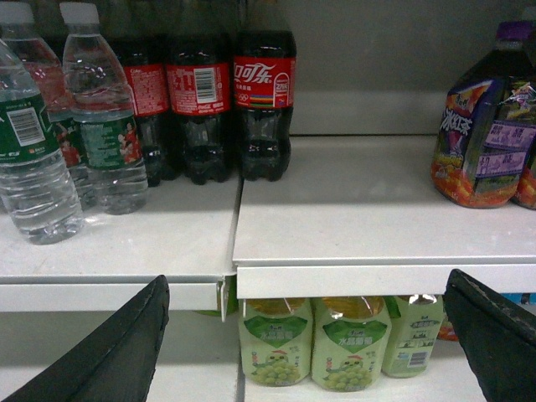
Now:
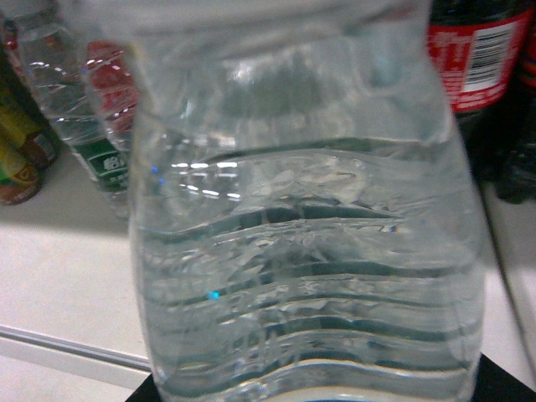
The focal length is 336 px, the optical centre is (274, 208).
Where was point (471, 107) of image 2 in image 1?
[205, 113]
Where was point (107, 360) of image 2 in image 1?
out of view
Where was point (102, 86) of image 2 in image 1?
out of view
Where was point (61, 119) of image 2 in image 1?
out of view
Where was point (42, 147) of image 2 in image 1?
out of view
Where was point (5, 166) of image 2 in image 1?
out of view
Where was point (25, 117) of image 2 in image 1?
out of view
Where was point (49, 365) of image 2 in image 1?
out of view
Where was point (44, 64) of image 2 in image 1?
out of view
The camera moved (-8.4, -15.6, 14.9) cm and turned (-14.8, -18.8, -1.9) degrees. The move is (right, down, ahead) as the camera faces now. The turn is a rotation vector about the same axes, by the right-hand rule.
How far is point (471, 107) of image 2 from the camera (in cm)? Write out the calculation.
Match in image 1: (205, 113)
Lens distortion: small
Corrected for the turn = (205, 113) rotated by (14.8, 18.8, 1.9) degrees = (321, 10)
Parallax in x = 321 - 471 = -150 px
Pixels from centre = 321 - 274 = 47 px
Depth = (focal length * move right - pixels from centre * move ahead) / parallax = (336 * (-8.4) - 47 * 14.9) / (-150) = (-2822.4 - 700.3) / (-150) = -3522.7 / (-150) = 23.5 cm
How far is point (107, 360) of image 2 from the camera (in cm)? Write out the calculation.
Match in image 1: out of view, so can't triangulate
Depth: about 26.6 cm
